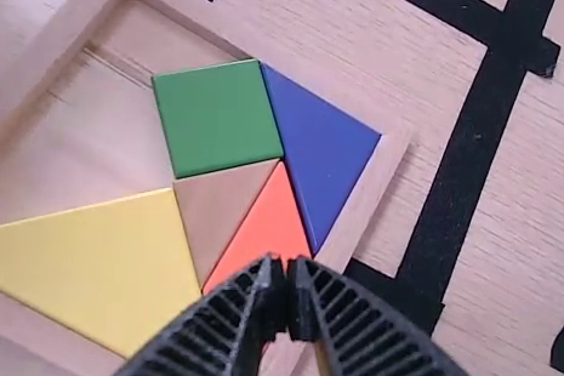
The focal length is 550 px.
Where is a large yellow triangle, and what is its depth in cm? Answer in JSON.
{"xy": [80, 261], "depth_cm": 16.0}
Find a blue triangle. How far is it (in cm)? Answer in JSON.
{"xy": [317, 146], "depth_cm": 18.6}
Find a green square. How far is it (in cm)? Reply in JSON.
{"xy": [217, 117], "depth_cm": 18.0}
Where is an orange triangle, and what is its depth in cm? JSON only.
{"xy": [266, 234], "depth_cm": 17.3}
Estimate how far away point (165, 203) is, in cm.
16.9
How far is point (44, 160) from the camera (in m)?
0.170
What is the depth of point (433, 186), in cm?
19.9
